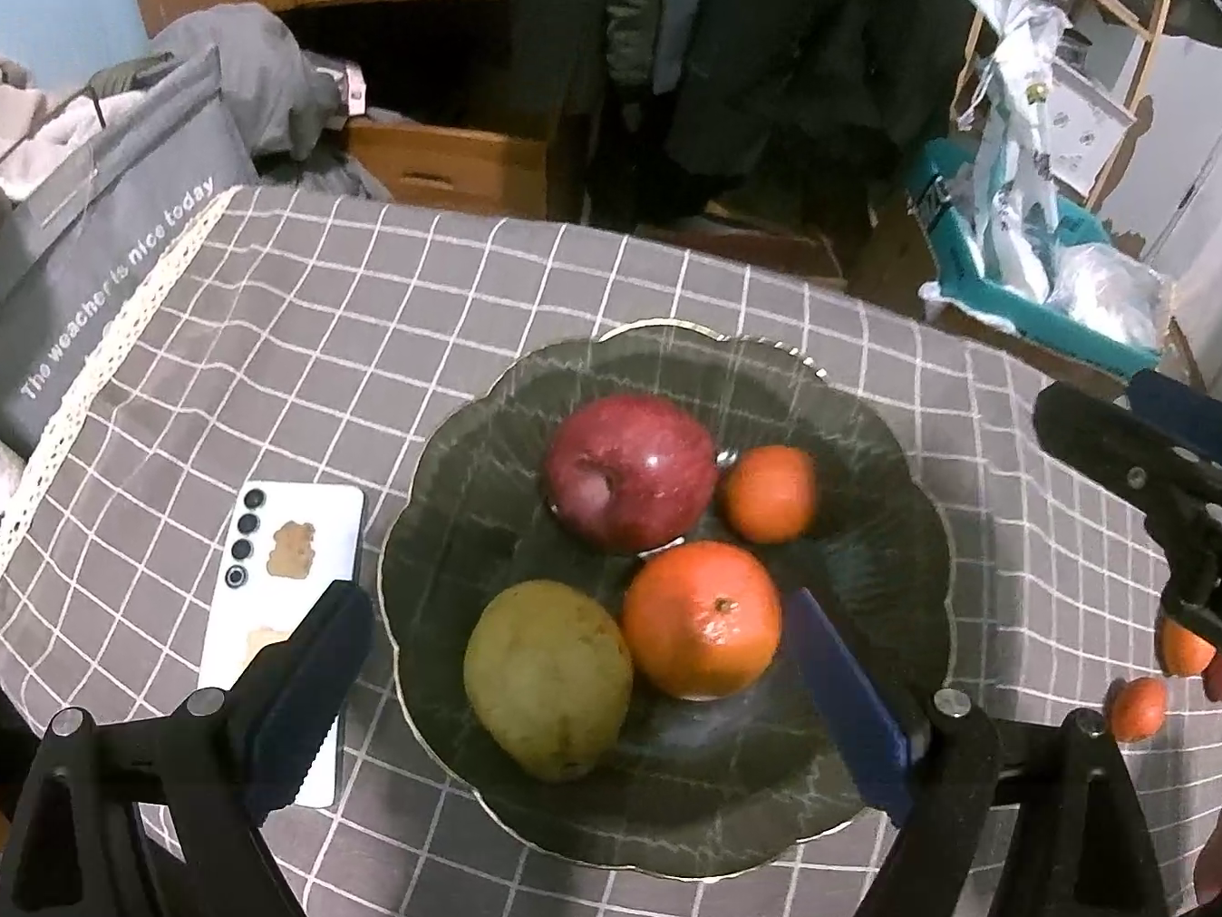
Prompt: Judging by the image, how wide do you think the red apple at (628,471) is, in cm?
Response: 6.9 cm

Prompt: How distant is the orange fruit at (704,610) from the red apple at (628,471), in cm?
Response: 6.1 cm

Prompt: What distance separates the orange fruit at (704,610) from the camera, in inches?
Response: 7.6 in

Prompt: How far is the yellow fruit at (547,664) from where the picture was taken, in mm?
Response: 178 mm

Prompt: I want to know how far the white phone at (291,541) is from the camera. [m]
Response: 0.244 m

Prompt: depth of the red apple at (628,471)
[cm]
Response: 21.6 cm

